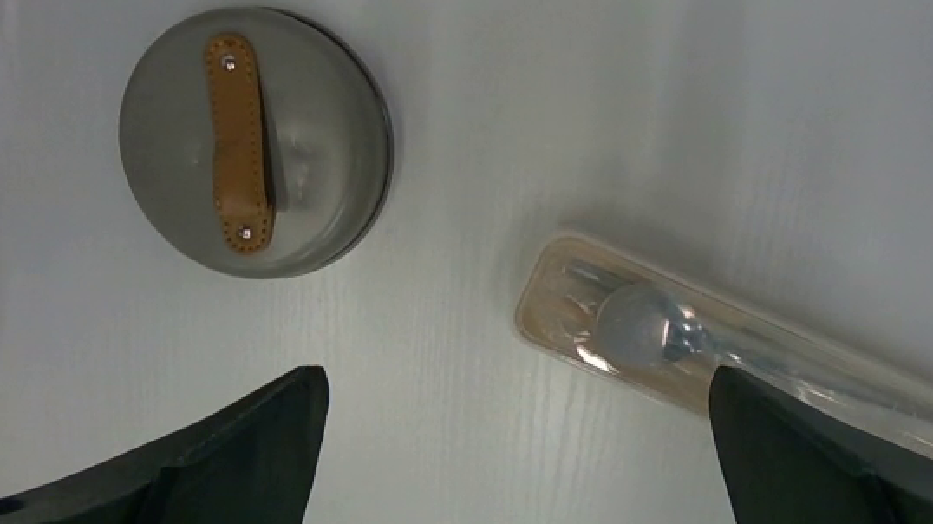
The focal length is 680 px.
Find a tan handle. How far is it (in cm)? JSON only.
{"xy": [241, 176], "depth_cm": 25.3}
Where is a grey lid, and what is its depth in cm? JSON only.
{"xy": [330, 144], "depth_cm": 26.0}
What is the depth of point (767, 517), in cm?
11.6
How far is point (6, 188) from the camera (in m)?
0.295
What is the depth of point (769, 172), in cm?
27.3
